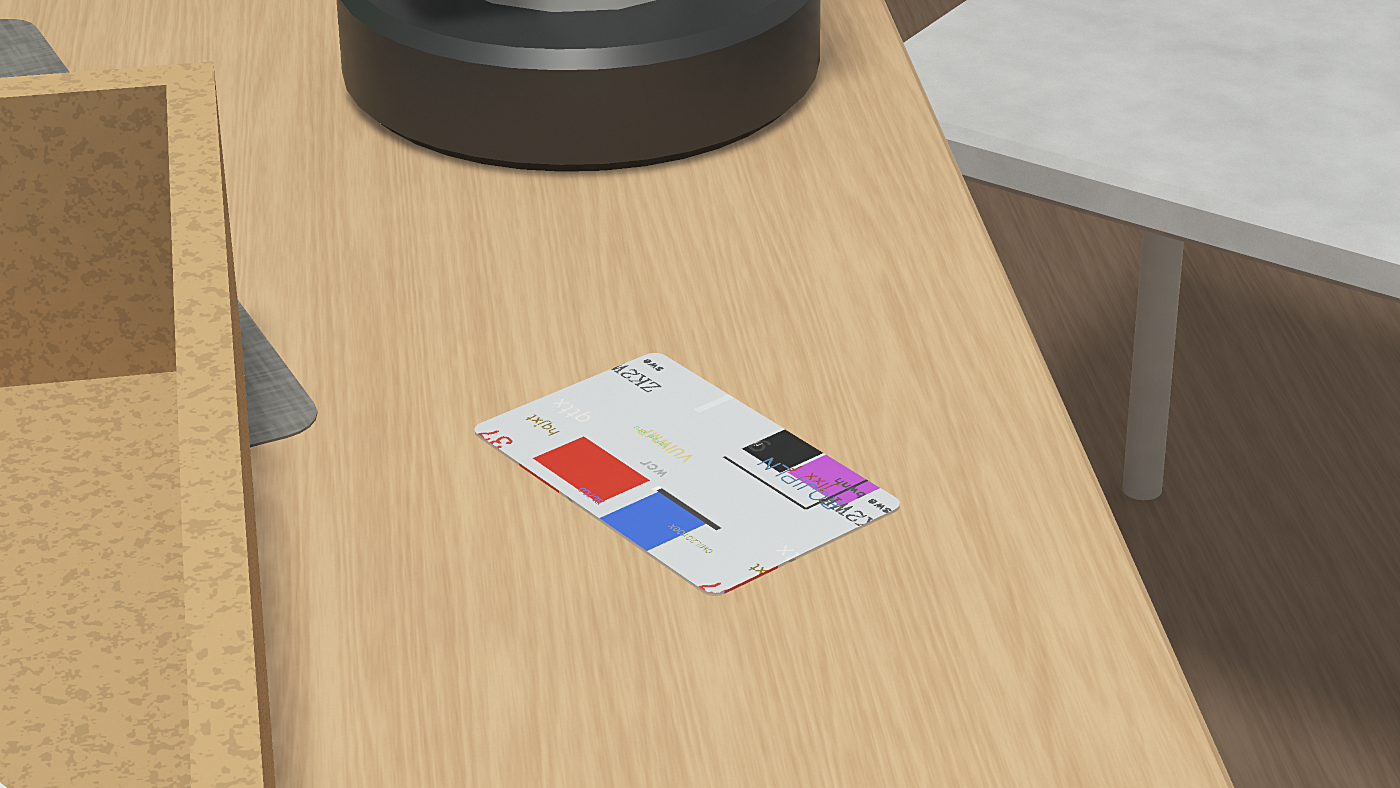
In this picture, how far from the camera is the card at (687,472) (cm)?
64 cm
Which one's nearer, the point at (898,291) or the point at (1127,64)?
the point at (898,291)
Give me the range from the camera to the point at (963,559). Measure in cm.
61 cm
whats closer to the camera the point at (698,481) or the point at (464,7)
the point at (698,481)
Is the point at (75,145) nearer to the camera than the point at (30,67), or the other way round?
the point at (75,145)
